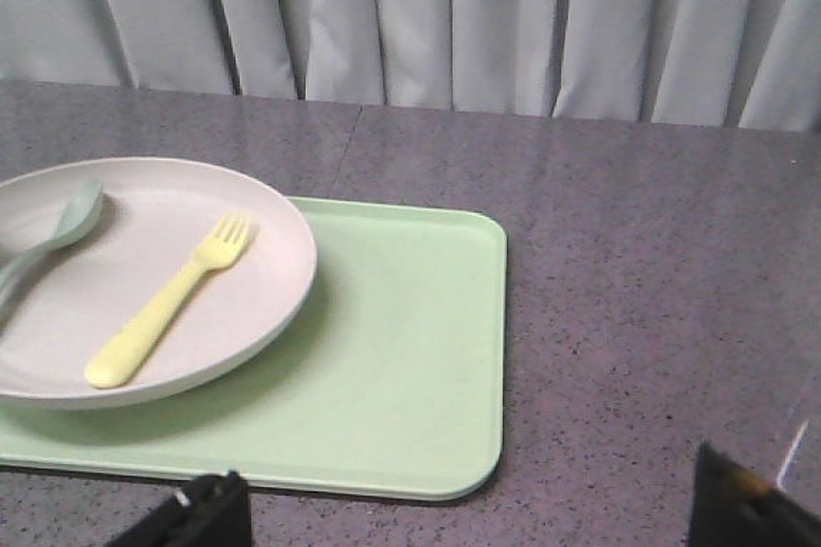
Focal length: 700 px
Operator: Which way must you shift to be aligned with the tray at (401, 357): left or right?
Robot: Looks like left.
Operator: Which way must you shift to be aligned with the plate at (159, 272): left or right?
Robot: Looks like left.
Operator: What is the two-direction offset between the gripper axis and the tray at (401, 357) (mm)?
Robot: Move 35 mm left and 95 mm down.
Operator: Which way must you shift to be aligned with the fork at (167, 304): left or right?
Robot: Looks like left.
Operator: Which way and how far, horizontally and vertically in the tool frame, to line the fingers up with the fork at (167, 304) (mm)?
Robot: It's 185 mm left and 73 mm down.
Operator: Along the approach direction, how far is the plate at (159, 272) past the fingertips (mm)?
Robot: About 359 mm.
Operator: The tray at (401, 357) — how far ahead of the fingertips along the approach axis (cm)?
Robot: 29.0 cm from the fingertips.
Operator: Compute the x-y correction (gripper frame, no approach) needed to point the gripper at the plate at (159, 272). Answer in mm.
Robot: Go 203 mm left and 62 mm down.
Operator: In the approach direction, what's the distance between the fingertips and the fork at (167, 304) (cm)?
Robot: That'd be 32.3 cm.
